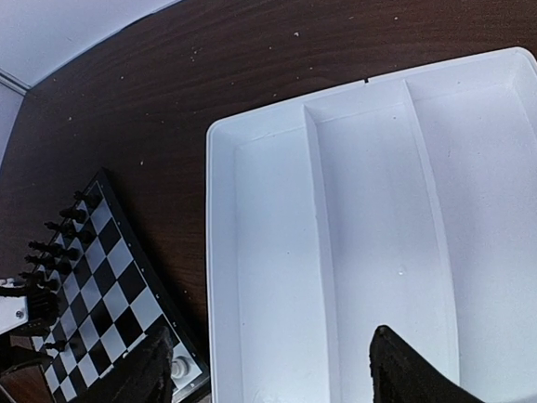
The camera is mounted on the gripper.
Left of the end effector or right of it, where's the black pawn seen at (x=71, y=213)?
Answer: left
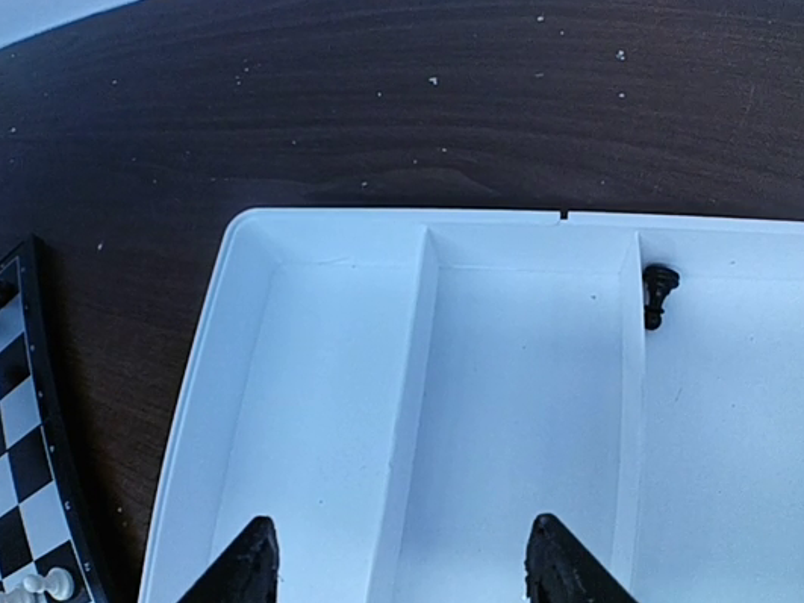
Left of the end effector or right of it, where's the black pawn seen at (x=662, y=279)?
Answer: right
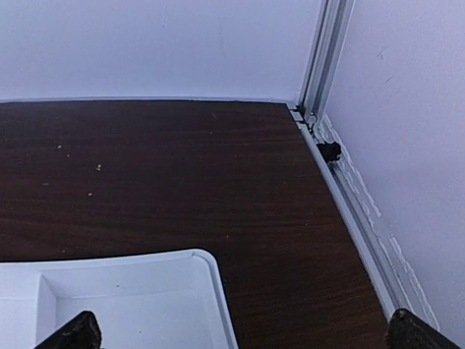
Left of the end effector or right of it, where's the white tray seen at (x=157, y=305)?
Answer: left
